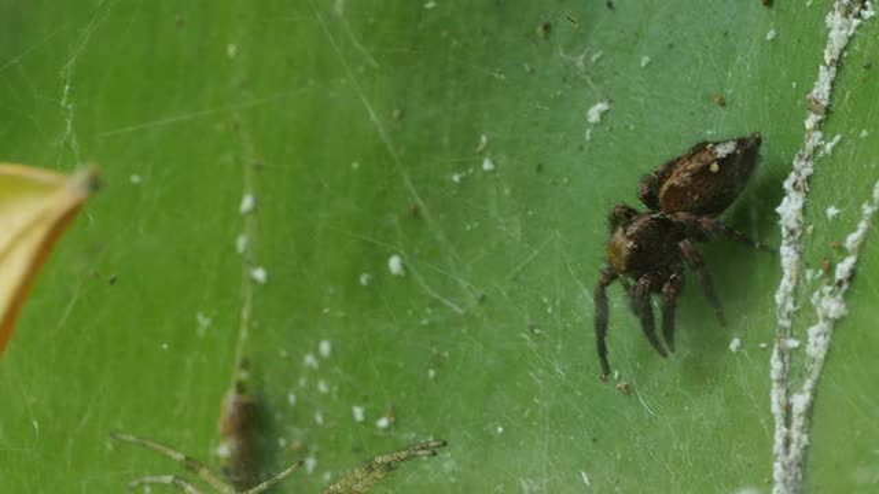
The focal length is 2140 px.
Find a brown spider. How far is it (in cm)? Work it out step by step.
Location: (672, 235)
Opposite edges: (603, 378), (754, 133)
Apparent span = √((754 - 603)² + (378 - 133)²) = 288 px
Actual span ≈ 1.1 cm
Depth = focal length × actual span / apparent span = 2140 × 1.1 / 288 = 8.2 cm
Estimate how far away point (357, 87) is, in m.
0.09
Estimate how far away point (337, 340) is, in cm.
9.3
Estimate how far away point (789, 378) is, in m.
0.08
